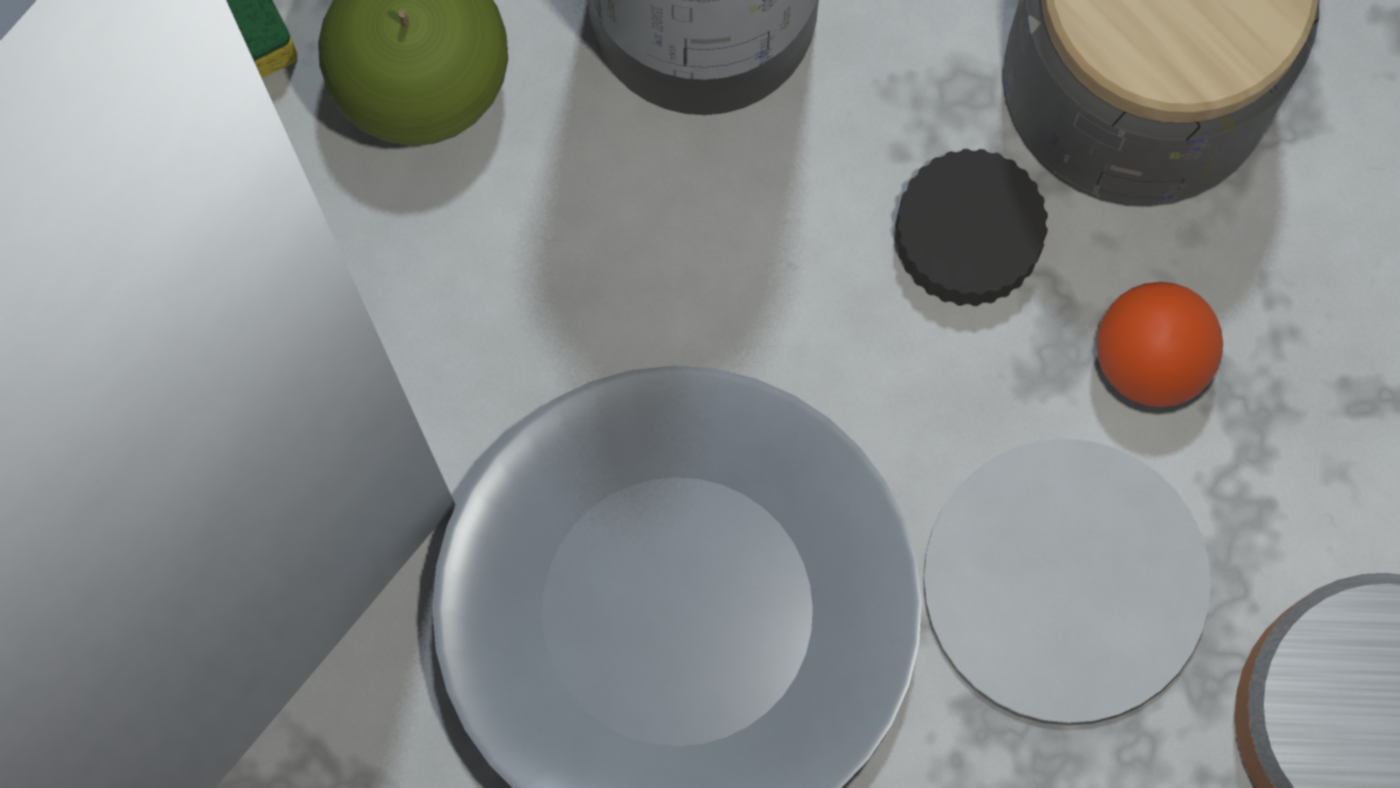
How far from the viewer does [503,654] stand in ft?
3.30

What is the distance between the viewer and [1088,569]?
1019 millimetres

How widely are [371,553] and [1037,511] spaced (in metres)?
0.21

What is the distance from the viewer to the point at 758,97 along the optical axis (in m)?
1.05

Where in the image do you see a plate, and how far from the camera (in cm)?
(677, 591), 101.8 cm

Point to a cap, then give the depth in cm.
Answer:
[970,227], 102.8 cm

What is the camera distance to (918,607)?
3.291 feet

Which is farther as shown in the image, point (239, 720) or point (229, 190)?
point (239, 720)

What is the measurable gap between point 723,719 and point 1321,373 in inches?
8.80

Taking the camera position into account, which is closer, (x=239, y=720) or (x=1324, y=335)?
(x=239, y=720)

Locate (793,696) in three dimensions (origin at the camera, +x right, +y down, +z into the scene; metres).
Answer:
(0.029, 0.095, 1.010)

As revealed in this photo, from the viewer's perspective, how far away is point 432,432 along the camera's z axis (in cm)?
103.3

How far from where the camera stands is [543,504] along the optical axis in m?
1.02

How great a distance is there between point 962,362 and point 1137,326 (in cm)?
6.4

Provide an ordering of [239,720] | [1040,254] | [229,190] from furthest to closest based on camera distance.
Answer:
[1040,254], [239,720], [229,190]

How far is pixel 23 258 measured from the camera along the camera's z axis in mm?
538

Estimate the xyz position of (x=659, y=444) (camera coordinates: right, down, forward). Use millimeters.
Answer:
(-13, 16, 1022)

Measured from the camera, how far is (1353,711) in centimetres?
97.9

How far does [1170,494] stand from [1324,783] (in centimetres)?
10.7
